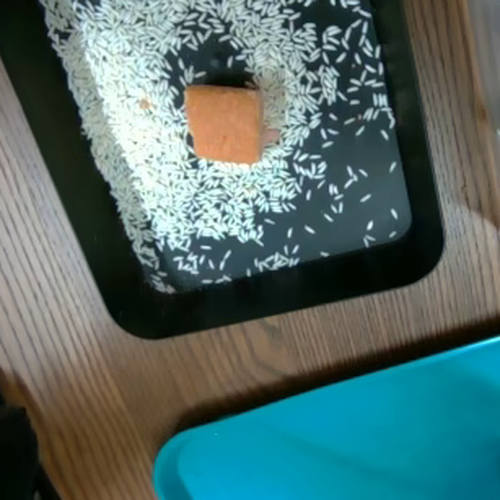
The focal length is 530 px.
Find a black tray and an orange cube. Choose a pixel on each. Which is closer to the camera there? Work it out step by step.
Black tray: pixel (152, 313), depth ≈ 31.6 cm
Orange cube: pixel (225, 108), depth ≈ 26.4 cm
Comparison: 26.4 < 31.6
Closer to the camera: orange cube
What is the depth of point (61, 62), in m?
0.283
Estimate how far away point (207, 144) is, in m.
0.274
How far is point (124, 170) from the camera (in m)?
0.302
